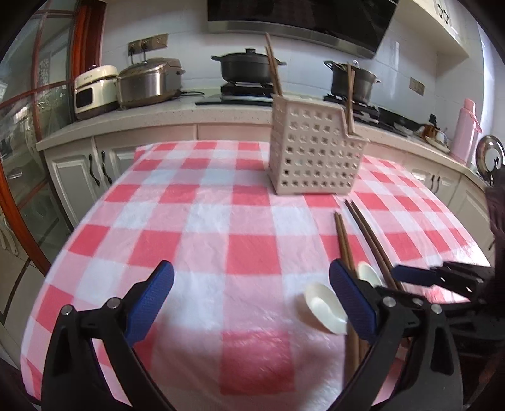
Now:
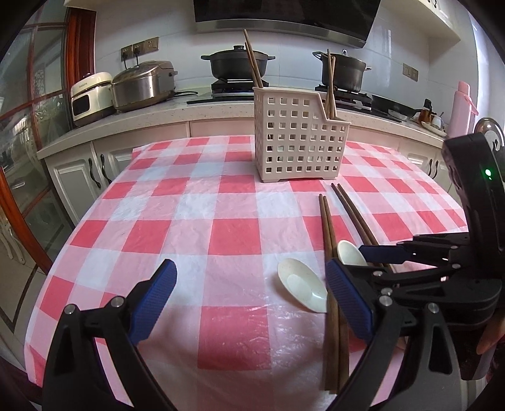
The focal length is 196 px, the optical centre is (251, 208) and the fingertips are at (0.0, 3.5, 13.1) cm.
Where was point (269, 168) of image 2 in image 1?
[285, 181]
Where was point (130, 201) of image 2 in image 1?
[135, 207]
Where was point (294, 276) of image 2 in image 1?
[318, 300]
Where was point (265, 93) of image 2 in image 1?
[289, 103]
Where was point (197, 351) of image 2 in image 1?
[218, 375]
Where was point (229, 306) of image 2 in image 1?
[252, 329]
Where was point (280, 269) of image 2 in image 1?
[307, 294]
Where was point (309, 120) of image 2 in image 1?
[330, 135]
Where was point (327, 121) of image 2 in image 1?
[347, 137]
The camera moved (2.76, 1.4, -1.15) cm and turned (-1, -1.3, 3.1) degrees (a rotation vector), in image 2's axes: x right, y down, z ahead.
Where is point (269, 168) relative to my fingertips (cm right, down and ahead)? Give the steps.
Same point in image 1: (285, 181)
Lens distortion: small
Corrected for the turn = (285, 181) rotated by (1, 1.3, -3.1) degrees = (288, 175)
Disparity in x = 288 - 269 = 19 px
Pixels from centre = 288 - 251 = 37 px
Depth = (focal length * move right - pixels from centre * move ahead) / disparity = (196 * 2.76 - 37 * (-1.15)) / 19 = (540.96 - (-42.55)) / 19 = 583.51 / 19 = 30.7 cm
Right of the camera = (x - centre x) * depth / focal length = (269 - 251) * 30.7 / 196 = 2.8 cm
Down from the camera = (y - centre y) * depth / focal length = (168 - 208) * 30.7 / 196 = -6.3 cm
Offset = (right, down, depth) - fingertips = (2.8, -6.3, 30.7) - (0.0, 3.5, 13.1) = (2.8, -9.8, 17.6) cm
If I closed now, would that point be between the fingertips? no
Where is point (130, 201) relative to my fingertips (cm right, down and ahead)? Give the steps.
Same point in image 1: (135, 207)
Lens distortion: too large to triangulate
Depth by eye: about 27.5 cm
Right of the camera: about -19.9 cm
Down from the camera: about -1.0 cm
Offset = (right, down, depth) - fingertips = (-19.9, -1.0, 27.5) - (0.0, 3.5, 13.1) = (-19.9, -4.5, 14.4) cm
If I closed now, would that point be between the fingertips? no
